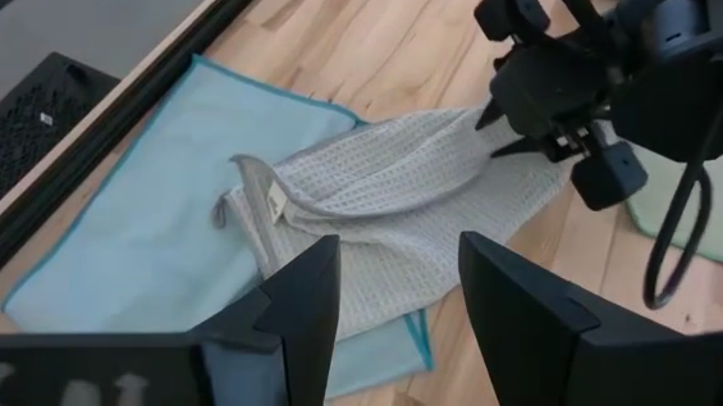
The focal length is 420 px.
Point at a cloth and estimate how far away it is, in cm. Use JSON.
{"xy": [397, 186], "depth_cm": 38.7}
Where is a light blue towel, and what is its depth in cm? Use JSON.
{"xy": [143, 270], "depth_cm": 33.4}
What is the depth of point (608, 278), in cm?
36.5
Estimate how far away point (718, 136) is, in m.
0.20
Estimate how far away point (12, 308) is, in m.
0.31
